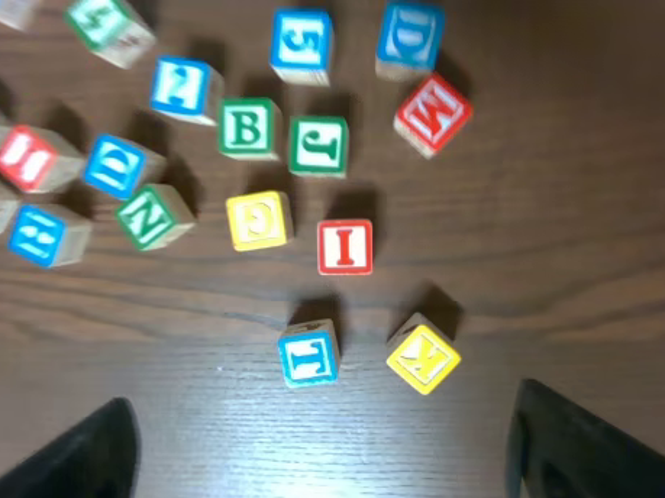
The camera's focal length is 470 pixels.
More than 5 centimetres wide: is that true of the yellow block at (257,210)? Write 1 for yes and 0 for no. 0
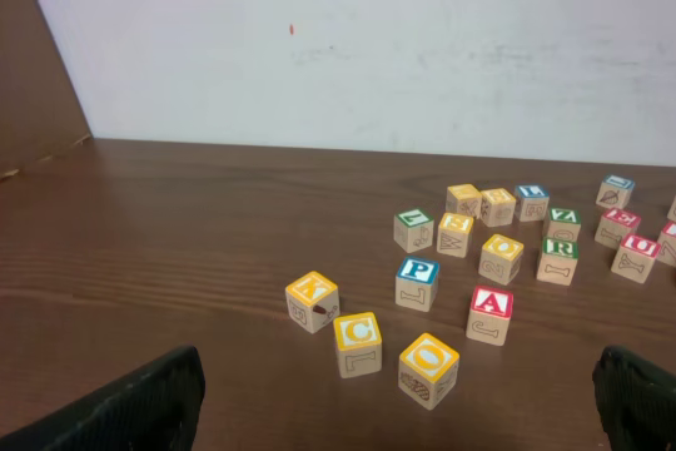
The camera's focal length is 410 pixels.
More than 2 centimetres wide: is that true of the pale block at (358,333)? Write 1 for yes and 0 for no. 1
